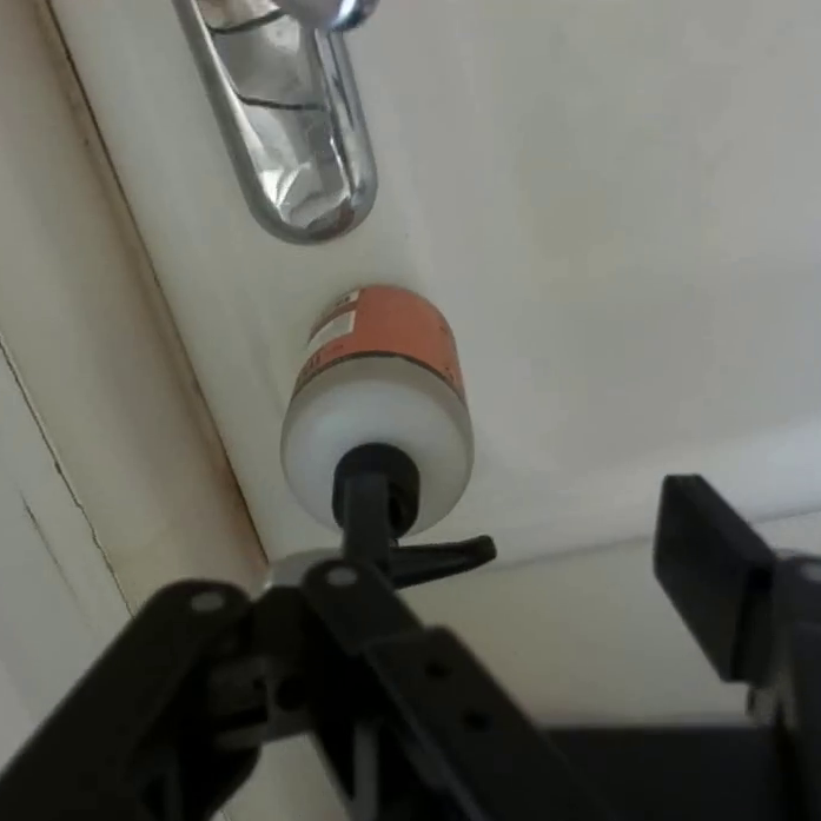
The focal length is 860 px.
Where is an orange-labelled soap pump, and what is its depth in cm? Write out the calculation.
Location: (381, 405)
Opposite edges: (290, 401), (468, 414)
Apparent span = sqrt((468 - 290)^2 + (414 - 401)^2) = 178 px
Real span: about 6.0 cm
Distance from the camera = focal length * real span / apparent span = 860 * 6.0 / 178 = 29.0 cm
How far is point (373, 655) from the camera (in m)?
0.097
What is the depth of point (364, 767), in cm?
10.4
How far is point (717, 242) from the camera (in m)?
0.368
